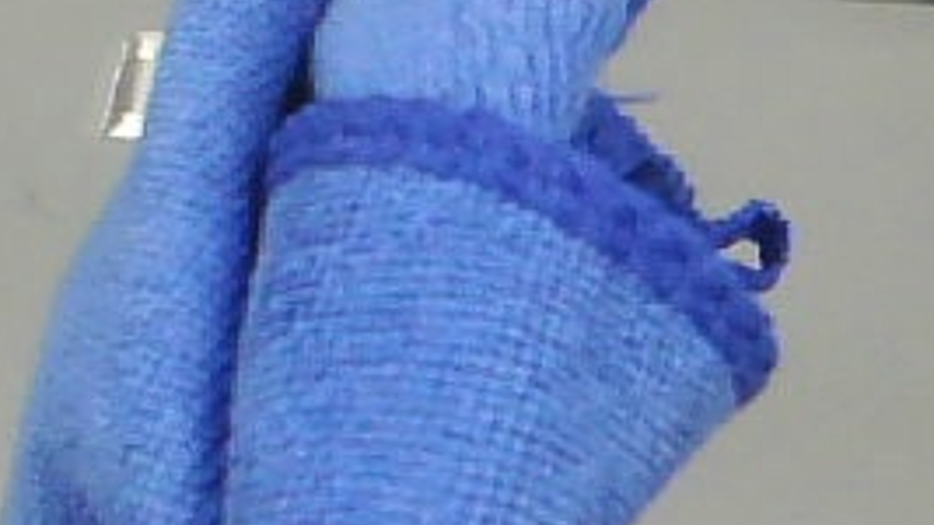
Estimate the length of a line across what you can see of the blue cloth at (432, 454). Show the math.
Physical size ≈ 2.8 cm
Edge pixels: (233, 420), (657, 493)
Size in the image = sqrt((657 - 233)^2 + (493 - 420)^2) = 430 px
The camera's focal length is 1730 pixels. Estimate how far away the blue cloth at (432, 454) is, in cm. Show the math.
Distance from the camera = focal length * physical size / size in the image = 1730 * 2.8 / 430 = 11.3 cm
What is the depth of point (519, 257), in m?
0.11
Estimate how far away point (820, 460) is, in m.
1.16
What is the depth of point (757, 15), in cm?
140.3
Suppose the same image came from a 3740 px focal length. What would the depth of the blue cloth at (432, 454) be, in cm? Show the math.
Distance from the camera = focal length * physical size / size in the image = 3740 * 2.8 / 430 = 24.4 cm
